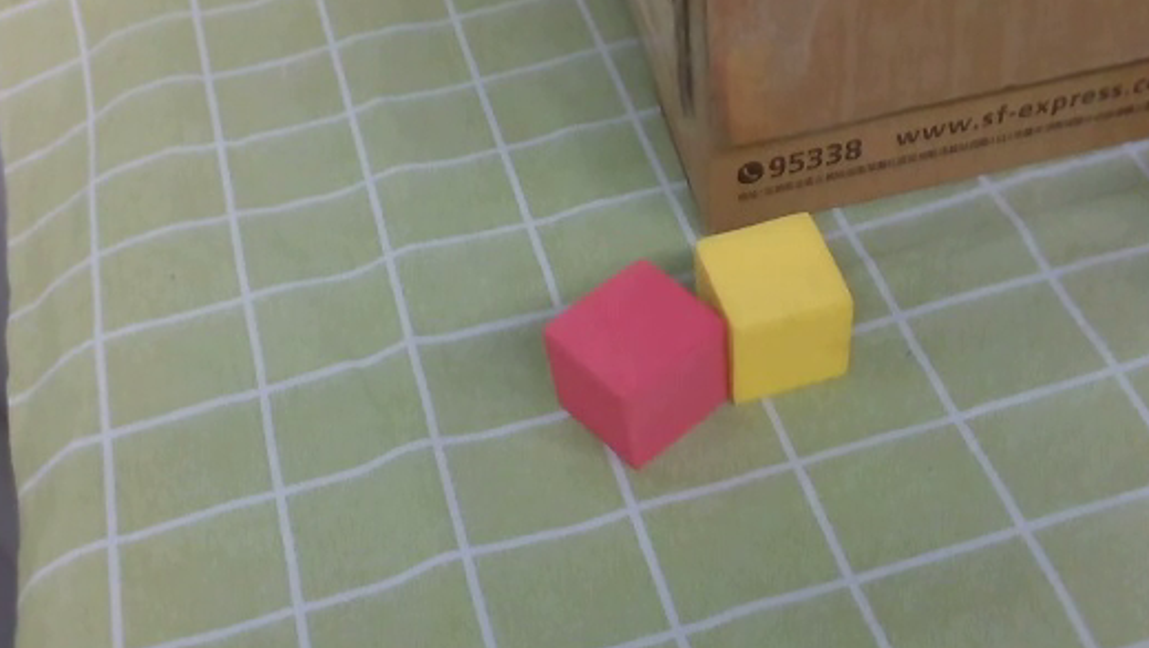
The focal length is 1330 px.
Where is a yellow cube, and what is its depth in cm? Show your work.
Position in the image: (776, 299)
Endpoints: (756, 227), (802, 386)
Size in pixels = √((802 − 756)² + (386 − 227)²) = 166 px
Physical size ≈ 5.1 cm
Distance from the camera = focal length × physical size / size in pixels = 1330 × 5.1 / 166 = 40.9 cm
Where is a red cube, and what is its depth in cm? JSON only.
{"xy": [639, 357], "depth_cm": 38.2}
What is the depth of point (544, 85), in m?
0.523
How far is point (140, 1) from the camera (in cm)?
58.2
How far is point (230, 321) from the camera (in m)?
0.457
